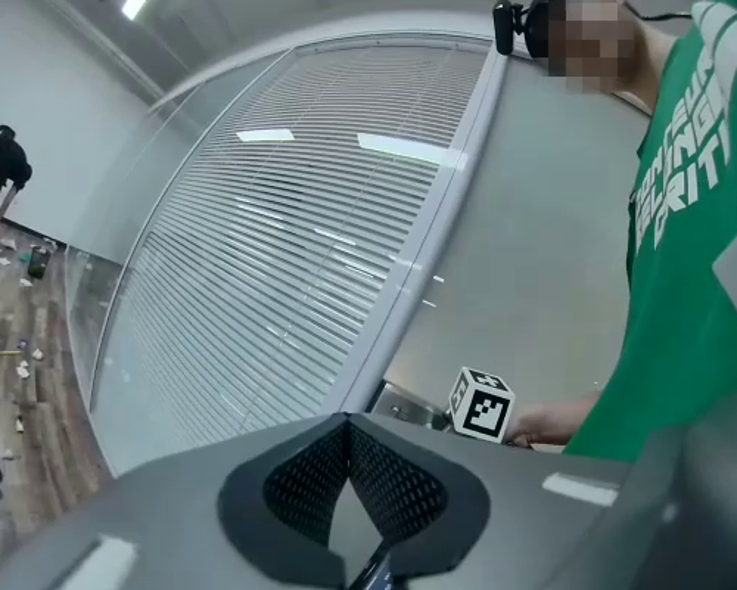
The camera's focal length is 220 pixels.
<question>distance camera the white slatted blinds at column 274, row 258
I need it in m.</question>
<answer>0.482 m</answer>
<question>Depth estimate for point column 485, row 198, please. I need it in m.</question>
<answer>0.452 m</answer>
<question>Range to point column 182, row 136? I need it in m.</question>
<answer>0.868 m</answer>
